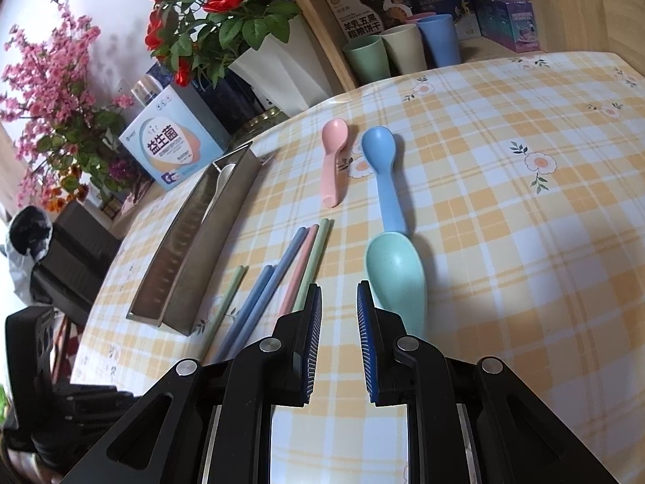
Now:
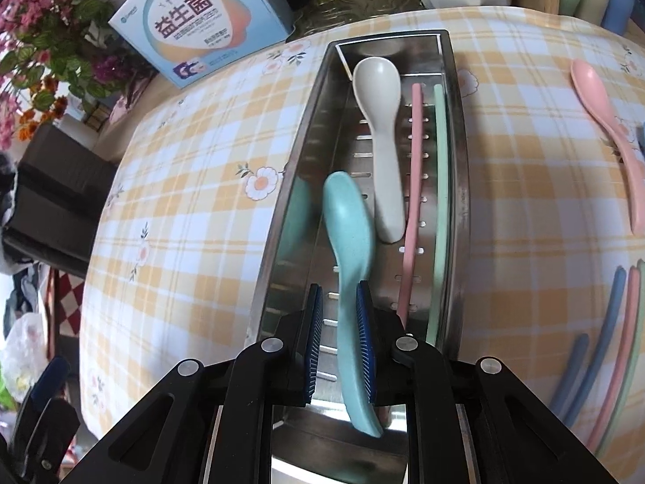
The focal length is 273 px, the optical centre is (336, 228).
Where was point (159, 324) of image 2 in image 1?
[127, 305]
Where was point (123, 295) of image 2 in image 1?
[114, 300]
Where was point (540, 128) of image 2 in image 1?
[291, 175]
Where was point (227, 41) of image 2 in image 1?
[190, 158]
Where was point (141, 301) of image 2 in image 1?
[122, 299]
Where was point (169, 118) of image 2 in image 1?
[155, 208]
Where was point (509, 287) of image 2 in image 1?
[242, 251]
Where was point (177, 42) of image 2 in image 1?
[161, 158]
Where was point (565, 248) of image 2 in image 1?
[274, 228]
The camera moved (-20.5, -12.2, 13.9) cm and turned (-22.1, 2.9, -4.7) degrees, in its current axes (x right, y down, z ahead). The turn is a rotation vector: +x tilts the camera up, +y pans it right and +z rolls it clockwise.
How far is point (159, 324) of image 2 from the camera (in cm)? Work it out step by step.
Match in image 1: (127, 305)
Lens distortion: too large to triangulate
Depth by eye ≈ 19.8 cm
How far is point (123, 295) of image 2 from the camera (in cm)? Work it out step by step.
Match in image 1: (114, 300)
Lens distortion: too large to triangulate
Depth by eye ≈ 23.4 cm
